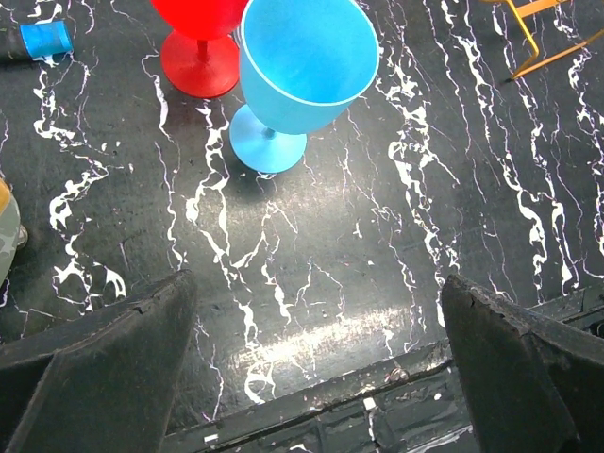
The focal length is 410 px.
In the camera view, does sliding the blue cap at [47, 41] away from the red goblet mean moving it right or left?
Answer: Left.
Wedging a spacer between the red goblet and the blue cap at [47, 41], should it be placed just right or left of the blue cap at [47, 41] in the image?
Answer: Right.
